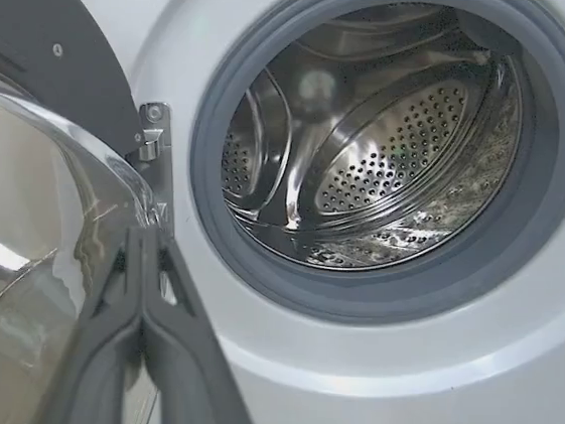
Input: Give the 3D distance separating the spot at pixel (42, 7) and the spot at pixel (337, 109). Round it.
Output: 0.61 metres or so.
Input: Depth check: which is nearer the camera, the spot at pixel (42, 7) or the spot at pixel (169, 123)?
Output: I'd say the spot at pixel (42, 7).
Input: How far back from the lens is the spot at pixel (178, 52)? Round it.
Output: About 0.42 metres.
